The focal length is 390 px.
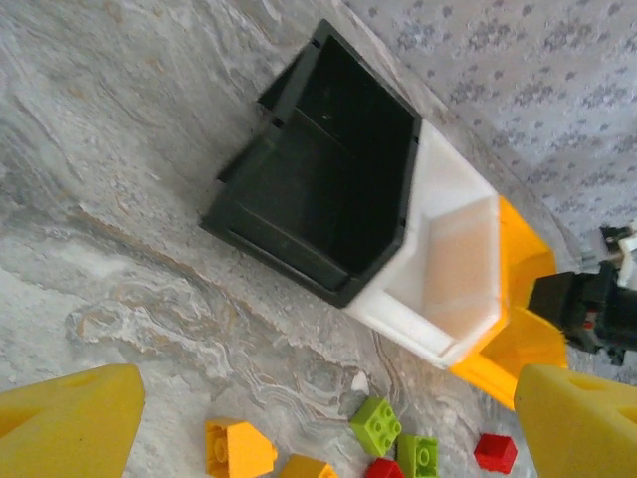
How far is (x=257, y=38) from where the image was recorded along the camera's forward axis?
35.5 centimetres

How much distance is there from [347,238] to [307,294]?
0.057 meters

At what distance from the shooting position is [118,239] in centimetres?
23.8

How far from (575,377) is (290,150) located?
0.952 ft

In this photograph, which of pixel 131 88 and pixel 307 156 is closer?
pixel 131 88

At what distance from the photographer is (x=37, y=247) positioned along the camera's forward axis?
21.0 cm

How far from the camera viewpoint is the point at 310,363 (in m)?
0.306

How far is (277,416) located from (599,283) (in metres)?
0.314

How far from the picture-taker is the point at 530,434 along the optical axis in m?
0.087

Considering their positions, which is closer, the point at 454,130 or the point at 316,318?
the point at 316,318

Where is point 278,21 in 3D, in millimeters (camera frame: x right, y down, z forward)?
(-44, -213, 379)

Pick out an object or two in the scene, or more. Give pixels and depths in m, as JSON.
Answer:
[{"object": "green brick", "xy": [375, 422], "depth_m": 0.308}, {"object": "black bin", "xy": [328, 168], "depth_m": 0.361}]

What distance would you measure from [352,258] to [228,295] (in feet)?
0.314

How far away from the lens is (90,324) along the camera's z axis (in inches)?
8.56

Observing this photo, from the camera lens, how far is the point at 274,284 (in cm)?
30.3

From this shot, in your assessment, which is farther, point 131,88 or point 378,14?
point 378,14

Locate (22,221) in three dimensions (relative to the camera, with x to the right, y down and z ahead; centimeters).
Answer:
(-16.3, -1.0, 20.9)

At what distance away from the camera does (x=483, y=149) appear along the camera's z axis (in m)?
0.613
